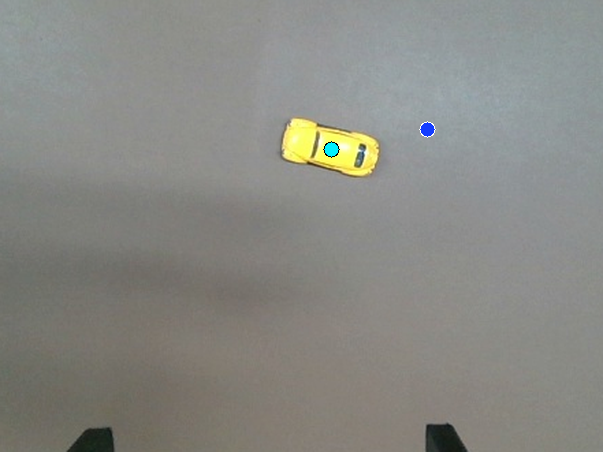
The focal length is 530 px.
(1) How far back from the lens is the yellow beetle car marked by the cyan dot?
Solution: Roughly 55.4 cm
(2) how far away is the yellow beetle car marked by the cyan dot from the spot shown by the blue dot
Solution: Roughly 11.5 cm
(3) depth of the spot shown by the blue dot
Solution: Roughly 58.6 cm
